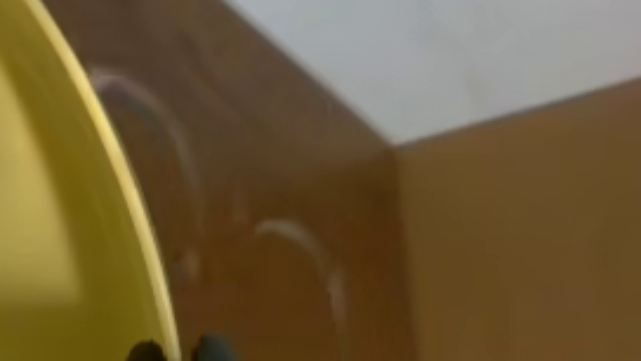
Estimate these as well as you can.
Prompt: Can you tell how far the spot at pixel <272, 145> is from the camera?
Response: 26.4 inches

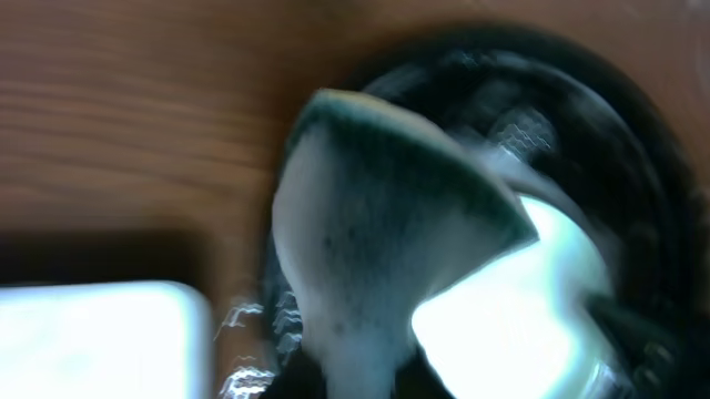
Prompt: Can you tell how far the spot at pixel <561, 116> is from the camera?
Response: 11.2 inches

